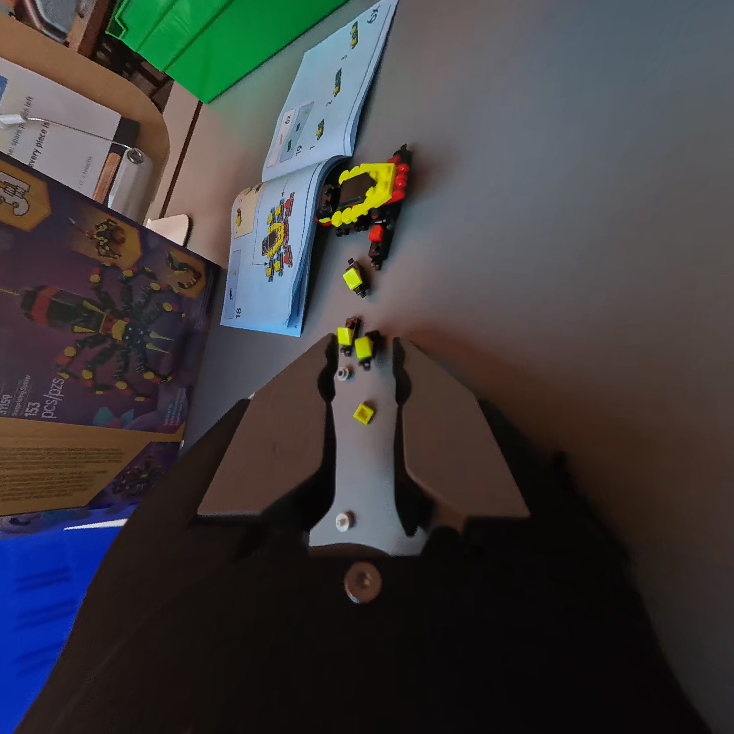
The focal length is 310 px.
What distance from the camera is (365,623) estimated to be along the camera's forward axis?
0.04 metres

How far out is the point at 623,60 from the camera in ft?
0.41

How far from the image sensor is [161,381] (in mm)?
238

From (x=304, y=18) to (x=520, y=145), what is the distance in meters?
0.28

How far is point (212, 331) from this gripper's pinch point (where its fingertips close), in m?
0.17

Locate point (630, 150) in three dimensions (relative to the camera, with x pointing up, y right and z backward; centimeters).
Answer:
(8.2, 10.0, -11.7)

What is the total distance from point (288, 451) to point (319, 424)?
0.01 m

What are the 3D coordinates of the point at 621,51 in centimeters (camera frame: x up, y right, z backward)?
(12.9, 10.5, -12.6)

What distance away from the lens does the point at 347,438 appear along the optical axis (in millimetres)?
161

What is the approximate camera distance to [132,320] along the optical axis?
223mm

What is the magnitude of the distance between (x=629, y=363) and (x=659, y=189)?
0.210 feet

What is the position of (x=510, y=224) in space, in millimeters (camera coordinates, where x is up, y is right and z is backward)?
(63, 64, -137)

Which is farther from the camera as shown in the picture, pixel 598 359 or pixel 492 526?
pixel 598 359

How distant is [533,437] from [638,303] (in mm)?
58

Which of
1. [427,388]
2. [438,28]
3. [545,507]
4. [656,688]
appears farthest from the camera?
[438,28]

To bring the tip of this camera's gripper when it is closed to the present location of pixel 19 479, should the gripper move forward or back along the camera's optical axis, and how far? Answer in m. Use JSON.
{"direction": "forward", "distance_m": 0.025}

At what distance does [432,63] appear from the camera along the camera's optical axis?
0.614 ft

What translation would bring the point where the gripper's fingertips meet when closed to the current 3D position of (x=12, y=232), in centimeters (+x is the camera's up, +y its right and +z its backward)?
(6.1, -20.1, -2.3)

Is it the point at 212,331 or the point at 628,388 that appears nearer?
the point at 628,388

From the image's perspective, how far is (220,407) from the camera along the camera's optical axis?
0.762 ft

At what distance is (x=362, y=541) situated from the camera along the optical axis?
143 millimetres

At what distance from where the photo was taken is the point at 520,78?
150 mm

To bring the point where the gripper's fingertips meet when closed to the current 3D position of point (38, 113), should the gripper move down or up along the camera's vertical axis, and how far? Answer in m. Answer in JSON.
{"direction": "up", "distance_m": 0.189}

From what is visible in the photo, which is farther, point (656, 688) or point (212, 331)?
point (212, 331)

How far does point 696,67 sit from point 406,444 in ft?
0.56

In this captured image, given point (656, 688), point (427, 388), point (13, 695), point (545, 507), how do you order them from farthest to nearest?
point (13, 695) > point (427, 388) > point (545, 507) > point (656, 688)

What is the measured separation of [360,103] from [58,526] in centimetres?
34.4
